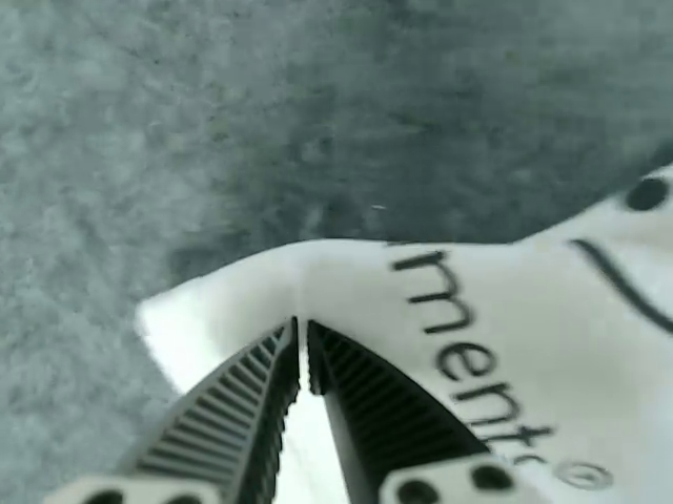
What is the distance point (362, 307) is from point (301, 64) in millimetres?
64

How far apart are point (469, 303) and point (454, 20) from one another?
71 millimetres

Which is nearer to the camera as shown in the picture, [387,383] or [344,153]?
[387,383]

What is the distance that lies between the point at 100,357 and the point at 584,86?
0.15m

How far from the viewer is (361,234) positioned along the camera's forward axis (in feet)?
0.42

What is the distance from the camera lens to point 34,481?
0.15m

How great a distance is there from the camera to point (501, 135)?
0.394 ft

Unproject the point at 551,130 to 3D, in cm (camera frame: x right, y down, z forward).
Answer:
(5.4, -3.1, 11.9)

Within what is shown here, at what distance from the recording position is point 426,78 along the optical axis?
0.392 ft

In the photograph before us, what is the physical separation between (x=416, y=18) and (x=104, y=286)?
0.11 metres

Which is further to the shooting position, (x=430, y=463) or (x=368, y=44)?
(x=368, y=44)

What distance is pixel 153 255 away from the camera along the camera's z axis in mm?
134

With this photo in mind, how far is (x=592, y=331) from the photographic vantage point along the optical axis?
12.4 cm

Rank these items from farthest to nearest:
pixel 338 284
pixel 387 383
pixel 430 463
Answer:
pixel 338 284
pixel 387 383
pixel 430 463

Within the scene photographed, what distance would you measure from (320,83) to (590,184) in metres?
0.07

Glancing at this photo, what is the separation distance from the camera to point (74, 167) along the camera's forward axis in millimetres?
131

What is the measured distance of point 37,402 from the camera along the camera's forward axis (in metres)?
0.14

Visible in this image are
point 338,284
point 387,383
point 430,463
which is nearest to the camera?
point 430,463

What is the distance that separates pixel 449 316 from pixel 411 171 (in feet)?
0.13

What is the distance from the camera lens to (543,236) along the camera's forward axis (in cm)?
12.2

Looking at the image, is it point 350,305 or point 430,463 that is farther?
point 350,305

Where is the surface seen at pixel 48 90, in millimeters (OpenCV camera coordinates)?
(-77, -44, 128)

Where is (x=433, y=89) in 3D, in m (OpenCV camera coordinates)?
(0.025, -0.041, 0.120)
